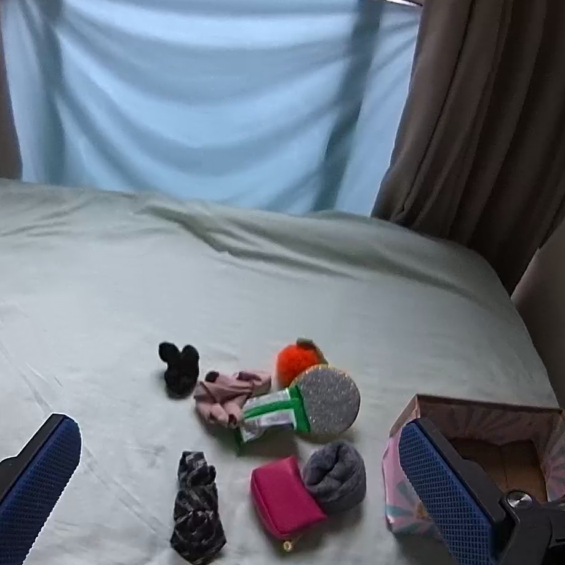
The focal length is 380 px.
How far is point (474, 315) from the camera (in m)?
0.733
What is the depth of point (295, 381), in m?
0.520
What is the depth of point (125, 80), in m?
0.814
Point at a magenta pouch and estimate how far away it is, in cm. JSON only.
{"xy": [286, 504], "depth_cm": 40.0}
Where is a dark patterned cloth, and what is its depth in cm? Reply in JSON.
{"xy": [199, 510], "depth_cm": 38.1}
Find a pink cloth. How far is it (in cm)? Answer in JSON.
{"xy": [226, 396], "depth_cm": 50.8}
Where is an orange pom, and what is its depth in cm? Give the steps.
Pixel: (297, 359)
Edges: (275, 372), (318, 348)
Apparent size = sqrt((318 - 275)^2 + (372 - 348)^2) = 49 px
Real size: about 7.3 cm
Distance = focal length * real size / apparent size = 380 * 7.3 / 49 = 56.6 cm
